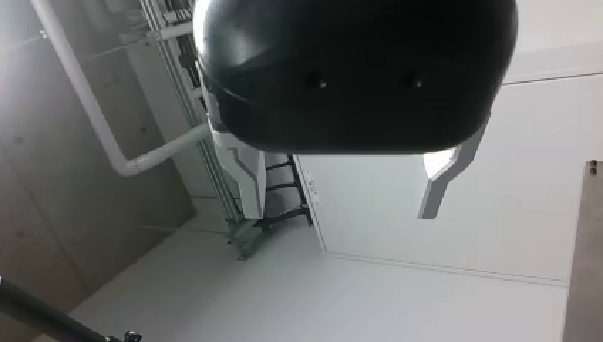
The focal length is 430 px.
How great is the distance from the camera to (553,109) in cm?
117.2

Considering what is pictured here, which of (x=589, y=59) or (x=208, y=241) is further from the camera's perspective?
(x=208, y=241)

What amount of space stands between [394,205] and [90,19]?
6.150 ft

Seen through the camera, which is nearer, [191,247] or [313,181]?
[313,181]

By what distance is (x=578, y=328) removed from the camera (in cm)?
45.4

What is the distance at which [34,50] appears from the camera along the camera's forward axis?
2.127 m

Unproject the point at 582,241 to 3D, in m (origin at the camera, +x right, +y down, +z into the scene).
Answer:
(0.368, 0.081, 0.576)

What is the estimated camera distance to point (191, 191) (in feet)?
9.089

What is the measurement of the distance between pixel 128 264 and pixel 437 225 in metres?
1.851

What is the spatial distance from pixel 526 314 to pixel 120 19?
241.3 cm

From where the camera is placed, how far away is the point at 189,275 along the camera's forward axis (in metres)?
2.141

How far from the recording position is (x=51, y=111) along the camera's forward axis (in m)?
2.208

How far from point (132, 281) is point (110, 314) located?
0.812 feet

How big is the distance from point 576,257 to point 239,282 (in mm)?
1583

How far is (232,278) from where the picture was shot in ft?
6.563

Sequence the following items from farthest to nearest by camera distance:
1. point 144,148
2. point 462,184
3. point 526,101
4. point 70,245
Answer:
point 144,148, point 70,245, point 462,184, point 526,101

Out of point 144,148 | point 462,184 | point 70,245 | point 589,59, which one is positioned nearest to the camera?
point 589,59

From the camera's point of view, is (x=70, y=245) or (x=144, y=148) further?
(x=144, y=148)

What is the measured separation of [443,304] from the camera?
1488 mm

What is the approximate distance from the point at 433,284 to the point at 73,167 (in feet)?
6.221

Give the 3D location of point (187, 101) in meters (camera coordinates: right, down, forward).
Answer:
(-0.530, -0.352, 1.941)

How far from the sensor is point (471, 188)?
141.7 centimetres

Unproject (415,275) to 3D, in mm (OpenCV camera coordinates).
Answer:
(426, 365, 1664)
